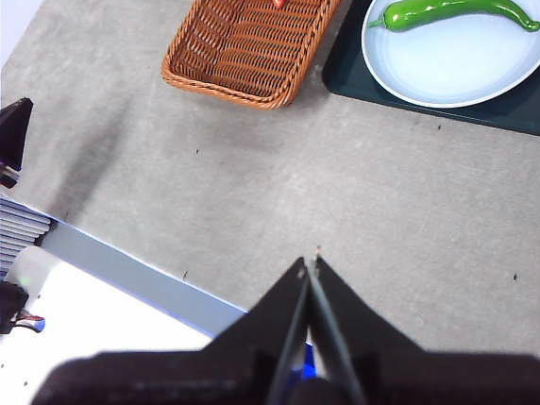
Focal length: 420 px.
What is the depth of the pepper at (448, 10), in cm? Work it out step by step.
True size ≈ 14.2 cm
Edge pixels: (384, 10), (523, 10)
Apparent size = 523 − 384 = 139 px
Depth = focal length × true size ÷ apparent size = 420 × 14.2 ÷ 139 = 42.9 cm
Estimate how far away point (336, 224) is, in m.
0.45
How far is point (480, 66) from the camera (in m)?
0.45
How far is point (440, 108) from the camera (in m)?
0.43
